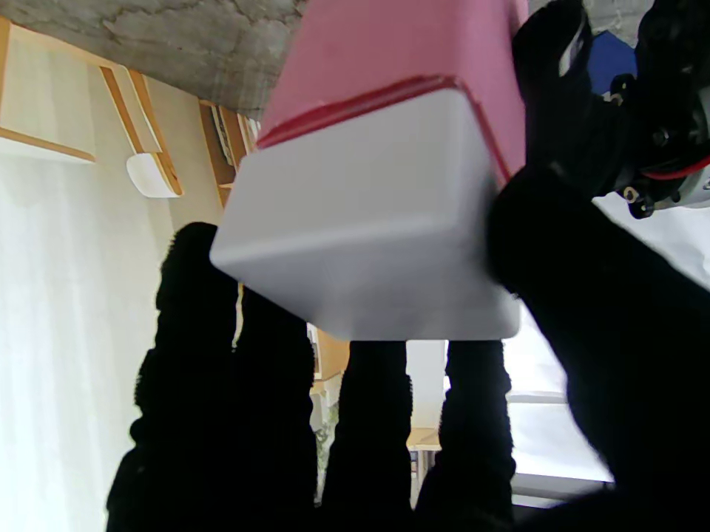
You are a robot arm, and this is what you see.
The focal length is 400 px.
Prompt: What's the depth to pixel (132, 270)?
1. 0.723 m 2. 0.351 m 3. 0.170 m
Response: 2

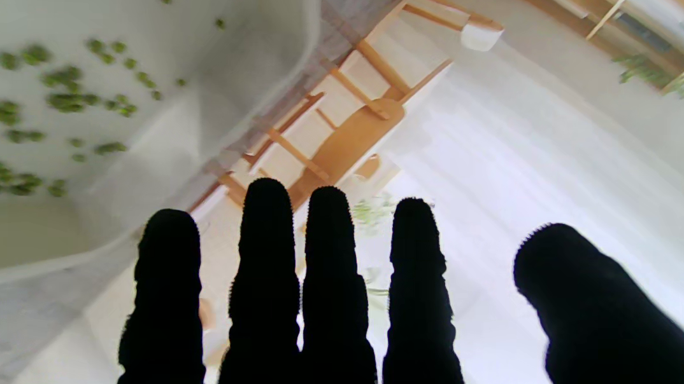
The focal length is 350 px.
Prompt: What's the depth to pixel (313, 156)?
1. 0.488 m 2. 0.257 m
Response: 1

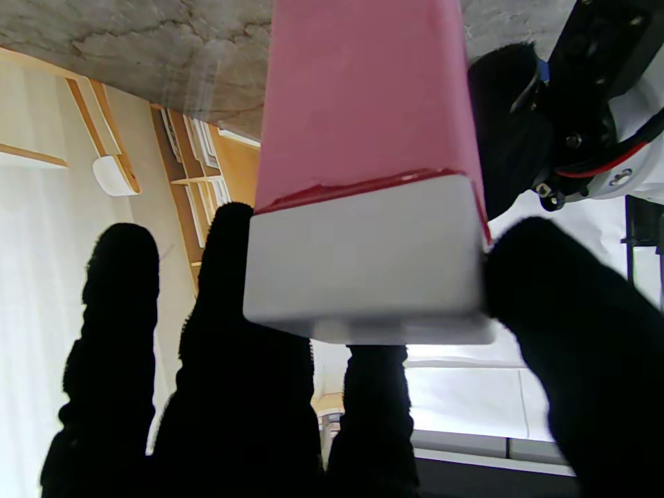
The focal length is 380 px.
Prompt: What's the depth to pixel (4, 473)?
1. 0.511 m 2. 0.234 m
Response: 2

